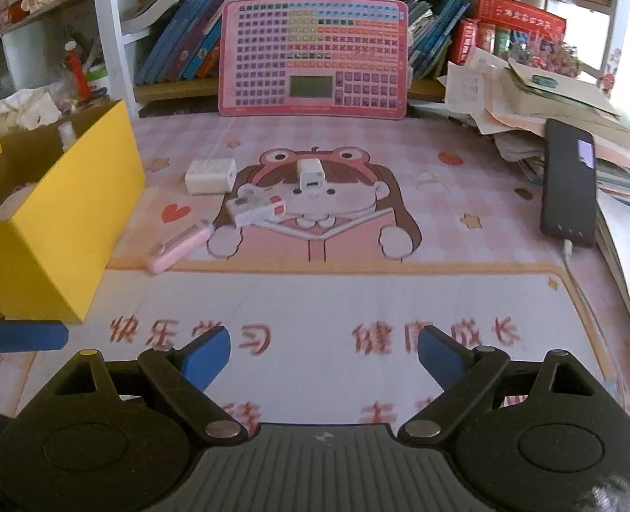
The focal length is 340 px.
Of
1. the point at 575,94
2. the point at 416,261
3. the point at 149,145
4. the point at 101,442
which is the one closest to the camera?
the point at 101,442

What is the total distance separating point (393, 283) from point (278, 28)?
465mm

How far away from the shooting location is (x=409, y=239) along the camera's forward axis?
319 millimetres

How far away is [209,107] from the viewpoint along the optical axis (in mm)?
572

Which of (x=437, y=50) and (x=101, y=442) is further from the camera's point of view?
(x=437, y=50)

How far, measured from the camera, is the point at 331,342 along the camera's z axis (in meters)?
0.242

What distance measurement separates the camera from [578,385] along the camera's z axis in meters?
0.063

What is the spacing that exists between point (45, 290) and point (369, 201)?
0.327 metres

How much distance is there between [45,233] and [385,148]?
41.7cm

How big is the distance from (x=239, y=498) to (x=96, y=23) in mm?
1101

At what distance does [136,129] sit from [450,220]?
542 millimetres

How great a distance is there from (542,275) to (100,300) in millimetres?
422

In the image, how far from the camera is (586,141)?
0.312m

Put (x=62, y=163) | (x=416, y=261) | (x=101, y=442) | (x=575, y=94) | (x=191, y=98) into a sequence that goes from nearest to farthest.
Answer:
1. (x=101, y=442)
2. (x=62, y=163)
3. (x=416, y=261)
4. (x=575, y=94)
5. (x=191, y=98)

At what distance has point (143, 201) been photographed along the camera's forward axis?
0.367 meters

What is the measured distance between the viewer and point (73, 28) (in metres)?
0.637

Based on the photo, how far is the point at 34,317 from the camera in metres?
0.234

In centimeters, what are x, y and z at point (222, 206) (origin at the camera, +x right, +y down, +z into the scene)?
(-10.0, -5.3, 35.5)

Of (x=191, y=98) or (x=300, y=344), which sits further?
(x=191, y=98)

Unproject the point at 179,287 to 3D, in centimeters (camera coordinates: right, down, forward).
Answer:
(-11.8, 2.8, 27.7)

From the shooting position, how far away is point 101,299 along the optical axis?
264mm

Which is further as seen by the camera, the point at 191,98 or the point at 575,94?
the point at 191,98

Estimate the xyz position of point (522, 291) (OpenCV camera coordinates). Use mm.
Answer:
(191, 34, 270)
